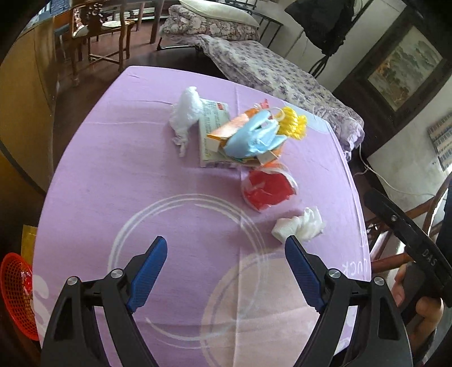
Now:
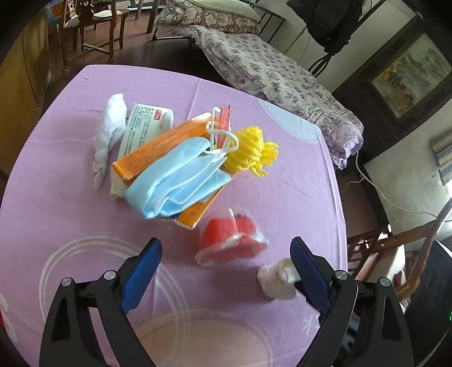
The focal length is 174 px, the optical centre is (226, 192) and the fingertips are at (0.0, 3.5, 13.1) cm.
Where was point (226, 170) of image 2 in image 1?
[280, 134]
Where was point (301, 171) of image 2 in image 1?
[321, 153]
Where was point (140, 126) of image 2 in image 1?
[211, 114]
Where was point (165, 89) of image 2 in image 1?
[212, 90]
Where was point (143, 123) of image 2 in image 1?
[213, 112]
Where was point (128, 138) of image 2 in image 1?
[204, 121]
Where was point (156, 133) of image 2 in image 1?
[225, 119]
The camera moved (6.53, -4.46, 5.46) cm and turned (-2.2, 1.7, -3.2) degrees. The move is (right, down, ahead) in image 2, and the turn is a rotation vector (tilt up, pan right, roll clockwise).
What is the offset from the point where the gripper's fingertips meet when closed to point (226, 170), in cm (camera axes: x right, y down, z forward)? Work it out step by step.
Same point in image 1: (280, 134)
Lens distortion: too large to triangulate
Depth by eye ≈ 14.0 cm
Right of the camera = (x − centre x) × depth ÷ focal length = (226 − 226) × 14.0 ÷ 174 = 0.0 cm
Down from the camera = (y − centre y) × depth ÷ focal length = (170 − 192) × 14.0 ÷ 174 = -1.8 cm
From the fingertips = (right, down, depth) − fingertips = (0.0, -1.8, 14.0) − (0.0, 3.5, 13.1) = (0.0, -5.3, 0.9) cm
Between the fingers? no
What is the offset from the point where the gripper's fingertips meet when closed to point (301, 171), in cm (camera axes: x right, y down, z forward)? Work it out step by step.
Same point in image 1: (321, 153)
Lens distortion: too large to triangulate
Depth by eye ≈ 23.5 cm
Right of the camera ≈ 10.8 cm
Down from the camera ≈ -3.0 cm
From the fingertips = (right, down, depth) − fingertips = (10.8, -3.0, 23.5) − (0.0, 3.5, 13.1) = (10.8, -6.5, 10.4) cm
Between the fingers? no
